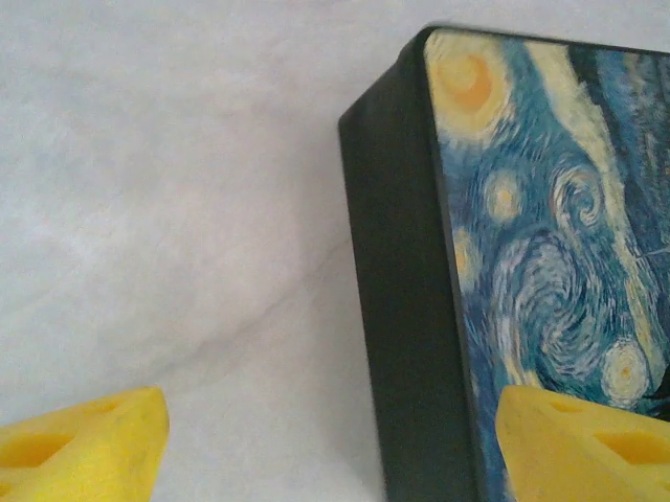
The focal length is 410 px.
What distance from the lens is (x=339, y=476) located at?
0.222m

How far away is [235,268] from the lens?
210 mm

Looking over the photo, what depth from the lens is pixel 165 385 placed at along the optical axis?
193 millimetres

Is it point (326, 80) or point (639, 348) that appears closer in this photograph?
point (639, 348)

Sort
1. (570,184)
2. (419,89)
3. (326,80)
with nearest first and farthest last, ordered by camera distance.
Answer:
(419,89) < (570,184) < (326,80)

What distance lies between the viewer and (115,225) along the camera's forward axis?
191 millimetres

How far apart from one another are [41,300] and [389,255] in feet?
0.514

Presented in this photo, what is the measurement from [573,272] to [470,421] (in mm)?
81

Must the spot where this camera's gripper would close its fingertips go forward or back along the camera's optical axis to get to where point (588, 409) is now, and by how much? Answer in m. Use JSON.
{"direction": "back", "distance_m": 0.017}

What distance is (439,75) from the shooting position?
16.2 centimetres

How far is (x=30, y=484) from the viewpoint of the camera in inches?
2.19

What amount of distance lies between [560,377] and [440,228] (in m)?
0.084

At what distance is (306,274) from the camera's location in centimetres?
22.4

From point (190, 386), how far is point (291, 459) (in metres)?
0.066

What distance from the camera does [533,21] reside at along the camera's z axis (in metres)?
0.306

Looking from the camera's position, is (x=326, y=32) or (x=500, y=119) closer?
(x=500, y=119)

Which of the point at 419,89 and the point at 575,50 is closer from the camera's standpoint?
the point at 419,89

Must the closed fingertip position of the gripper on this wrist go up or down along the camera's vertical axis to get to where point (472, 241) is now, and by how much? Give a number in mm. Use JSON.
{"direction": "up", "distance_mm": 40}

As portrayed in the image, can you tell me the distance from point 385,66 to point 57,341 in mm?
231

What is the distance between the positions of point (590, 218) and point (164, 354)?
0.209 meters

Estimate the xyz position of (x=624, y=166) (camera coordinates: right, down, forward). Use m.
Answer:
(0.144, -0.042, 0.199)

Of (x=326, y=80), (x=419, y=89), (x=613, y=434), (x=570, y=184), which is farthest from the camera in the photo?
(x=326, y=80)

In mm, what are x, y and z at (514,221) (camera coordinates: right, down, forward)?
(77, -13, 171)

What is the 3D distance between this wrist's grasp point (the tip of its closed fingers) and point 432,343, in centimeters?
8.8

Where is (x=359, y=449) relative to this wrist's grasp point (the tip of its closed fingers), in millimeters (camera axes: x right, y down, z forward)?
(16, 74, 135)

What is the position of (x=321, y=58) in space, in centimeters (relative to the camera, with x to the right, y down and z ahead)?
(-0.4, -11.3, 23.7)

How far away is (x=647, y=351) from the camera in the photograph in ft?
0.632
